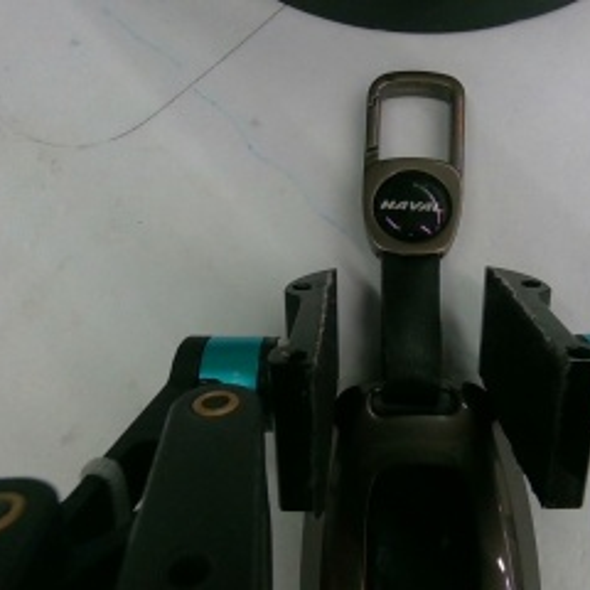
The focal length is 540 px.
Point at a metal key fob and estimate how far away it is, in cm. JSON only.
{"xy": [411, 185], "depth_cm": 10.5}
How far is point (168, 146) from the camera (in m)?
0.12
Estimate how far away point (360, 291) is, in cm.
11.2
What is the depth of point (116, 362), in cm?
11.1
